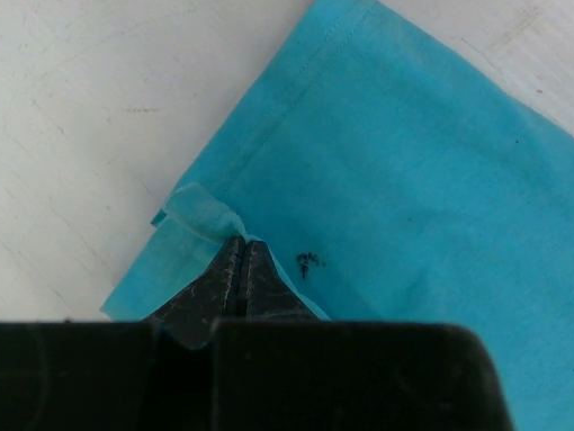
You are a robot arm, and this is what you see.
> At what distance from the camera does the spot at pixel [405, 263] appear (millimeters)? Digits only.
194
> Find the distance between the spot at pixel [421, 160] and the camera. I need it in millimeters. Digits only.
185
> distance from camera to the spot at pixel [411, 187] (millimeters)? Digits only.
187
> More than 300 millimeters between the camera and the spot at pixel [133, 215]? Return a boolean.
false
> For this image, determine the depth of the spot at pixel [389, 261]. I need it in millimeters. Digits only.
194
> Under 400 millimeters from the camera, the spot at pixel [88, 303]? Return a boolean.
true
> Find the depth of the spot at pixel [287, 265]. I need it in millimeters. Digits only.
199
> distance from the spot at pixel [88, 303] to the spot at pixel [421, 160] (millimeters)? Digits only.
172
